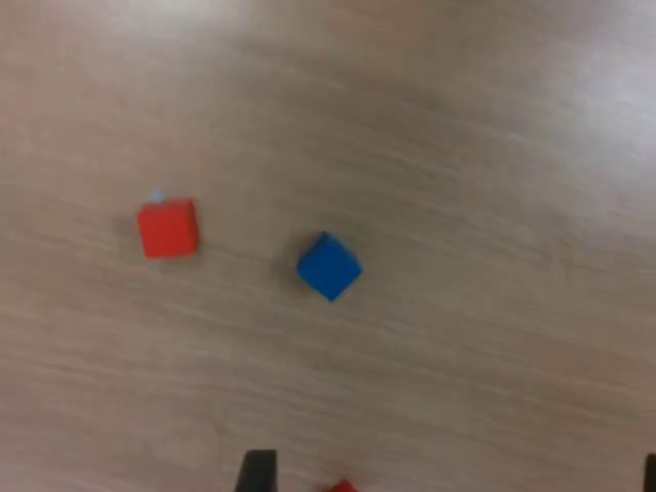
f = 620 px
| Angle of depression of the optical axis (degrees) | 77 degrees |
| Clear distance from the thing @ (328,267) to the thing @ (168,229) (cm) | 5.3 cm |
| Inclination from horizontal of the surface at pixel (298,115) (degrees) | 0 degrees |
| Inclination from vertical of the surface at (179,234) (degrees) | 87 degrees |
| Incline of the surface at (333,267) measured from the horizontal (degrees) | 4 degrees |
